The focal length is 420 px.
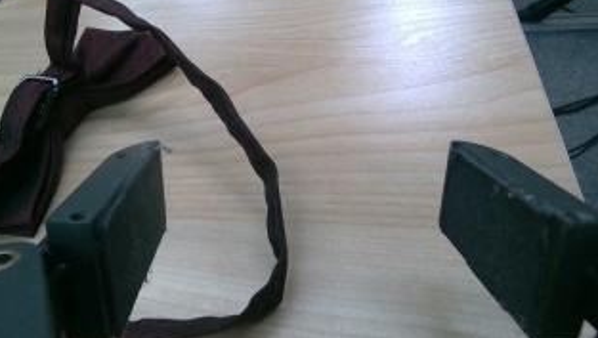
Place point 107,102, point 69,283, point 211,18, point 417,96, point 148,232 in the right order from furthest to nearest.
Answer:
point 211,18, point 107,102, point 417,96, point 148,232, point 69,283

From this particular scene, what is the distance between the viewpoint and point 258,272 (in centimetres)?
13.3

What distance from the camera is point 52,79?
0.565 feet

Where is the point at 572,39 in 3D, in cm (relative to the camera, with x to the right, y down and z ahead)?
(72.6, -34.8, 113.6)

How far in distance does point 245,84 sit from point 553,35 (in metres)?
1.248

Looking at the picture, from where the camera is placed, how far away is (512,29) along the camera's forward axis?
19.3 centimetres

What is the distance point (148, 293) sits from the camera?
133 mm

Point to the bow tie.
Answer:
(42,138)

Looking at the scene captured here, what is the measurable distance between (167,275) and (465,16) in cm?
17.9

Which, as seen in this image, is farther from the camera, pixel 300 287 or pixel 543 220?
pixel 300 287

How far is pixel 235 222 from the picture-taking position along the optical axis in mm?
145

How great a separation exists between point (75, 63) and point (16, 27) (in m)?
0.122

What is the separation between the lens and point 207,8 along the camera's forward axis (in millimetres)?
242

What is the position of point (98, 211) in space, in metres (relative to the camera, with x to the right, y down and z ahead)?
(-0.034, 0.007, 0.068)

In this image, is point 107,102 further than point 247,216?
Yes

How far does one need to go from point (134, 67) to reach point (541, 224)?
188 mm

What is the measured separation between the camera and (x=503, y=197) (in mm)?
80

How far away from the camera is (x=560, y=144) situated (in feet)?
0.491
